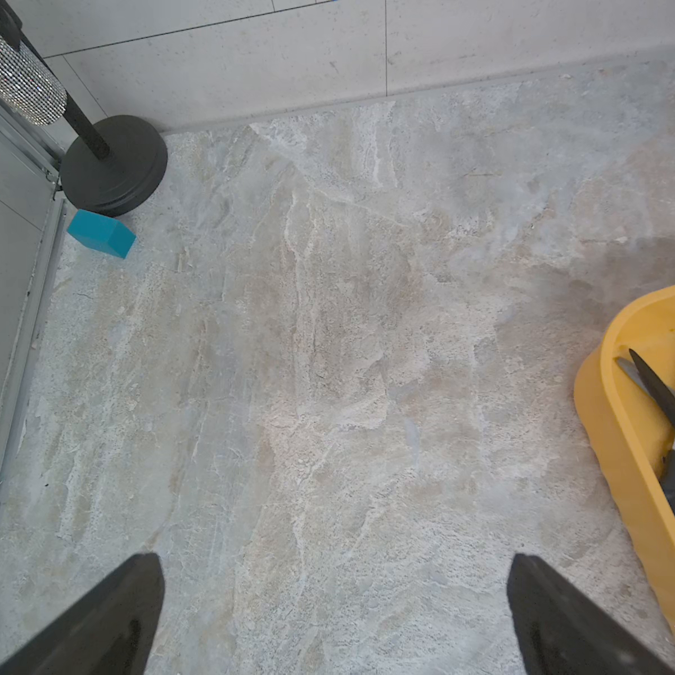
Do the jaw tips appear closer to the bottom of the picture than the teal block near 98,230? yes
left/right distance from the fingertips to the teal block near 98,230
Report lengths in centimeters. left by 22.3 cm
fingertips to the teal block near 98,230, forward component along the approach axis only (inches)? ~11.7 in
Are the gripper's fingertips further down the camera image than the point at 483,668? no
